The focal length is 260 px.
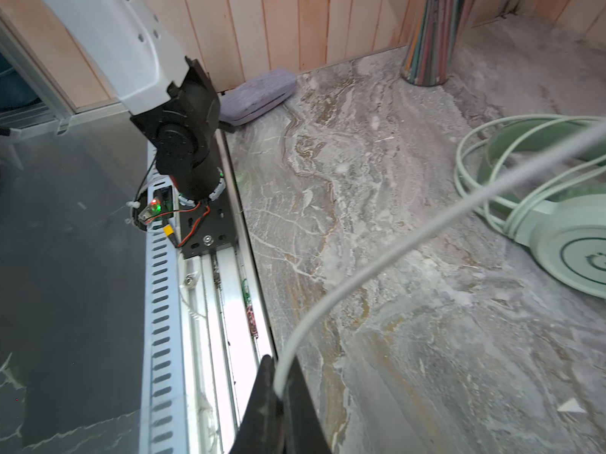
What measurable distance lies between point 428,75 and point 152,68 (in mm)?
445

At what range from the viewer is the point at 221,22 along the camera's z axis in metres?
0.477

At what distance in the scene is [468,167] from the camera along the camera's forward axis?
14.60 inches

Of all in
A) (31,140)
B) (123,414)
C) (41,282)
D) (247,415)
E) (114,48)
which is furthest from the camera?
(31,140)

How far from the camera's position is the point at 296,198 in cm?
34.9

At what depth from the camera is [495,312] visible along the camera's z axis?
0.272 m

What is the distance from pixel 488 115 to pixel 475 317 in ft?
1.028

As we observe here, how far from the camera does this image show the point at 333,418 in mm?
225

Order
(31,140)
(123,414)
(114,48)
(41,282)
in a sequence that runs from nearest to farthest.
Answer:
(114,48) < (123,414) < (41,282) < (31,140)

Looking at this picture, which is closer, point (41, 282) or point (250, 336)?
point (250, 336)

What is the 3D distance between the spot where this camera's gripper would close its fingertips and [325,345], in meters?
0.174

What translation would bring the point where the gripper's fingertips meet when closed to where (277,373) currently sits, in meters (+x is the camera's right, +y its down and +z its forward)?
(0.003, -0.006, -0.014)

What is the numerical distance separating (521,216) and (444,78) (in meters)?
0.308

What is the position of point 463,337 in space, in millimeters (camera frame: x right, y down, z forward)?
(149, 97, 260)

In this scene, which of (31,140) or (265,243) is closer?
(265,243)

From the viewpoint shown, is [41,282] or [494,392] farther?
[41,282]

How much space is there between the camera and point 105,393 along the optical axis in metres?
0.230

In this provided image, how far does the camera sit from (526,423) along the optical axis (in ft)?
0.748

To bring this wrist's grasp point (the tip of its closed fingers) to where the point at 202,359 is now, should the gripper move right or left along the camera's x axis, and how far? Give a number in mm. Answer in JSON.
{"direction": "left", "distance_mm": 90}

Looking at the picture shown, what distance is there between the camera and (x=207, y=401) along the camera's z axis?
0.229m

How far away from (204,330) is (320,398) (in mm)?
129

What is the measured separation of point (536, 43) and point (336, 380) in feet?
2.248

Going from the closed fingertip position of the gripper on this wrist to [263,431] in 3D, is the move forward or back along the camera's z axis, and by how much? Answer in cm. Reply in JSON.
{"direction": "back", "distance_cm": 3.4}

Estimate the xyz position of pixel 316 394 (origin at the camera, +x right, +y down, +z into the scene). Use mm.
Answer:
(10, 141, 234)

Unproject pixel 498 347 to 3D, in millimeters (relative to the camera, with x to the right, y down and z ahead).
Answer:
(176, 103, 255)

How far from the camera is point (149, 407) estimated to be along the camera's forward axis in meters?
0.226

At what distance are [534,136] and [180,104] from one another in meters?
0.414
